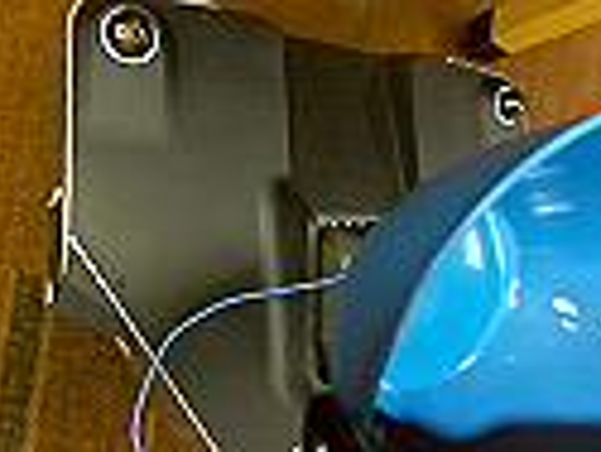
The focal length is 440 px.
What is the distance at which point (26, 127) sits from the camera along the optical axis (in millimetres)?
606

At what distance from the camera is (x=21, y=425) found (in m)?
0.610

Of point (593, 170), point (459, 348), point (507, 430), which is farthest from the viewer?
point (459, 348)

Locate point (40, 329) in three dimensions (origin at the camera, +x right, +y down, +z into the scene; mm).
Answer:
(-387, 154, 619)

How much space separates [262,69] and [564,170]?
37.5 centimetres

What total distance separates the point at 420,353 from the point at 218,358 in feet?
0.845

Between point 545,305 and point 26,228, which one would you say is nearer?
point 545,305

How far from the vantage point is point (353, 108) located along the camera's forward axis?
0.581 meters

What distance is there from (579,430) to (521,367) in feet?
0.296

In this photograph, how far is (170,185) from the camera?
41.0 centimetres

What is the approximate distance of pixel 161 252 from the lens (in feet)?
1.299

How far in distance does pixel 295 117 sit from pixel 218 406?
330 mm

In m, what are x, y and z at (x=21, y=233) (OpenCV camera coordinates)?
(-0.407, 0.010, 0.605)

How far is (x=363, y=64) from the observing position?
0.608m

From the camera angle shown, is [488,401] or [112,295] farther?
[112,295]

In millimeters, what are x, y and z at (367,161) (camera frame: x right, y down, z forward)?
(86, -85, 576)

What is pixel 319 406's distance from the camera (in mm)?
124

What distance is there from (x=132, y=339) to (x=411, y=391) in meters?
0.292

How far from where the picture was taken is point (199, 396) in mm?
392

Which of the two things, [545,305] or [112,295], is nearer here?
[545,305]

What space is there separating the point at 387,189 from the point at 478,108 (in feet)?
0.629

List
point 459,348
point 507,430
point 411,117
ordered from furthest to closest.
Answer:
point 411,117 → point 459,348 → point 507,430

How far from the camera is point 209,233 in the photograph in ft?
1.369
